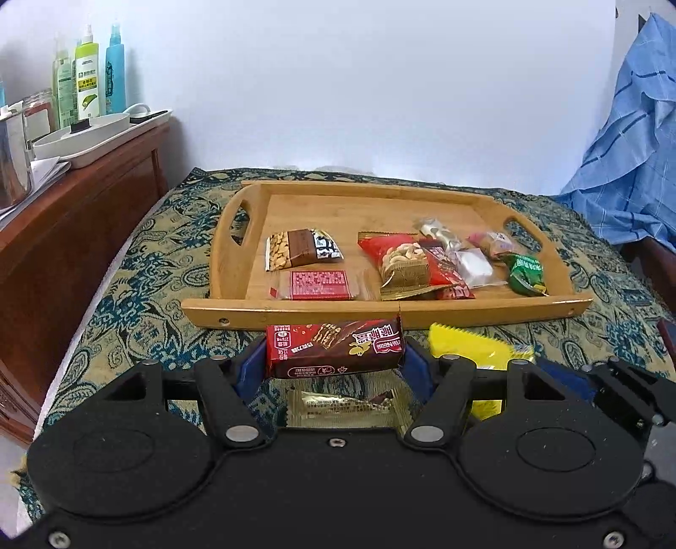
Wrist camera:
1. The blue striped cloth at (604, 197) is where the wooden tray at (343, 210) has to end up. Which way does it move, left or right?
right
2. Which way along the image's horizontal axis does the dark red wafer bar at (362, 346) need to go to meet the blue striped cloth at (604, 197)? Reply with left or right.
right
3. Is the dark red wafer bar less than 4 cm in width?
yes
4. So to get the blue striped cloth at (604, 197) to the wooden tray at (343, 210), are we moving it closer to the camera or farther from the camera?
closer
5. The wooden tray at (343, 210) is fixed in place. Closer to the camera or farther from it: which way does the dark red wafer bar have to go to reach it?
farther
